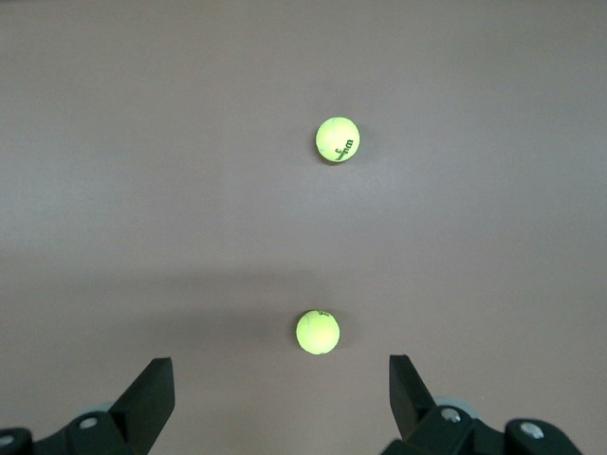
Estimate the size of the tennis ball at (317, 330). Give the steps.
Actual size ≈ 6.5 cm
Opposite edges: (317, 310), (317, 354)
Apparent size = 354 − 310 = 44 px
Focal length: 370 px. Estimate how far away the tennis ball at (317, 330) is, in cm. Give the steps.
Depth = focal length × actual size ÷ apparent size = 370 × 6.5 ÷ 44 = 54.7 cm
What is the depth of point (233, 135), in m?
0.60
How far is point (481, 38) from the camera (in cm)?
59.4
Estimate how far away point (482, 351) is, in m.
0.62
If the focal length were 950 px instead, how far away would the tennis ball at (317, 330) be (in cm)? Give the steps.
Depth = focal length × actual size ÷ apparent size = 950 × 6.5 ÷ 44 = 140.3 cm
